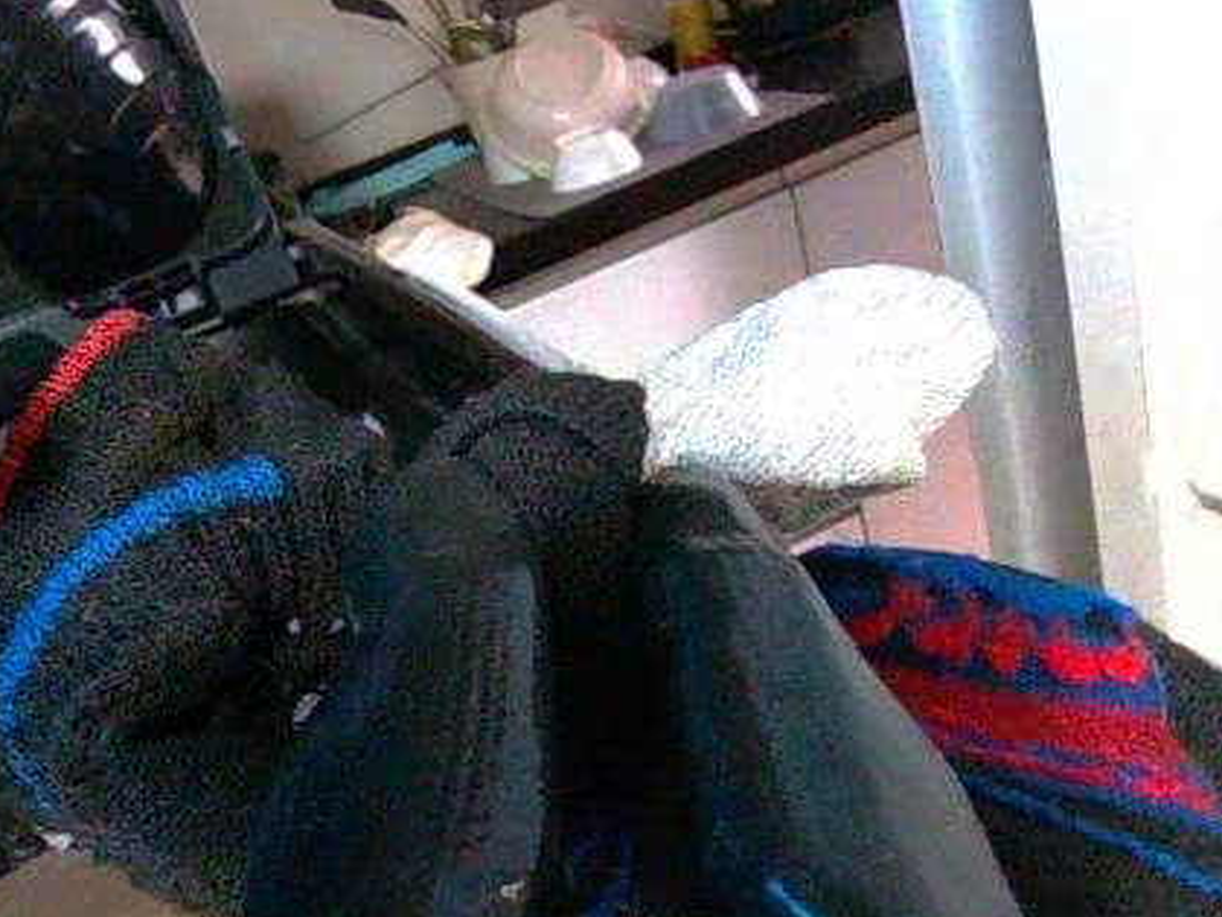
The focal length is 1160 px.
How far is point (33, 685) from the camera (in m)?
0.100
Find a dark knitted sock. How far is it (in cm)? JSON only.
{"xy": [103, 647], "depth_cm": 9.9}
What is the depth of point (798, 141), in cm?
103.3
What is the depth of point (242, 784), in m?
0.100
